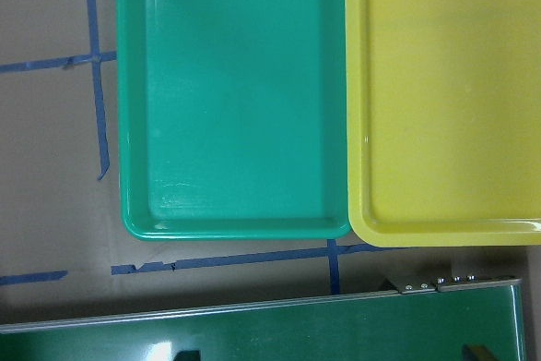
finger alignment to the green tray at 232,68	8 centimeters left, then 17 centimeters up.
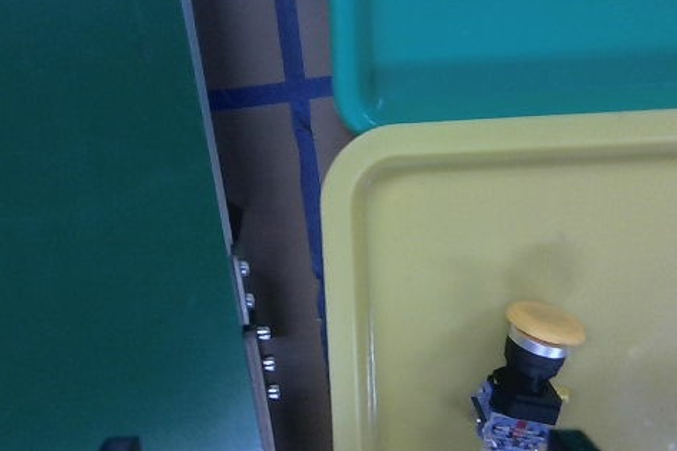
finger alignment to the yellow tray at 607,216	15 centimeters right, then 3 centimeters up.
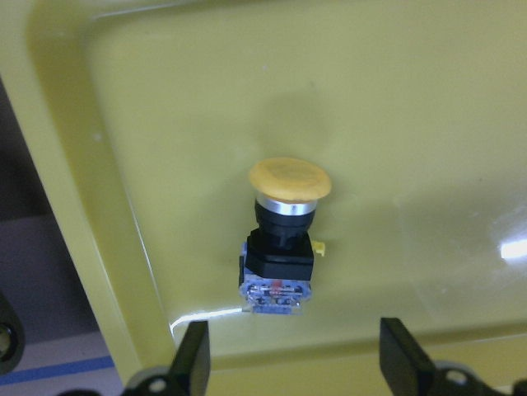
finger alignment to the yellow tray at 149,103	7 centimeters left, then 10 centimeters up.
